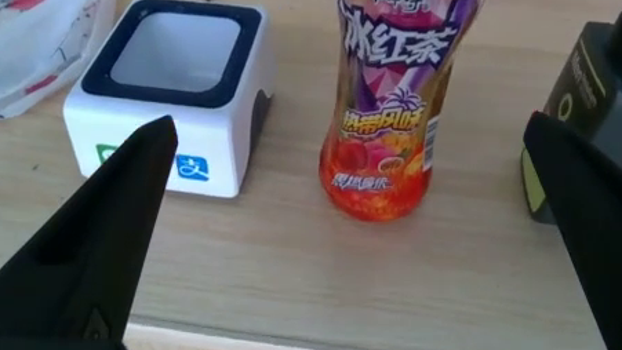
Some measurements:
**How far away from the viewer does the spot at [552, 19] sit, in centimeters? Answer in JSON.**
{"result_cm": 42.1}

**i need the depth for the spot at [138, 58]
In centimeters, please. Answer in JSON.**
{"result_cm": 26.3}

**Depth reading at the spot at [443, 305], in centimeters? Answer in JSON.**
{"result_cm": 23.5}

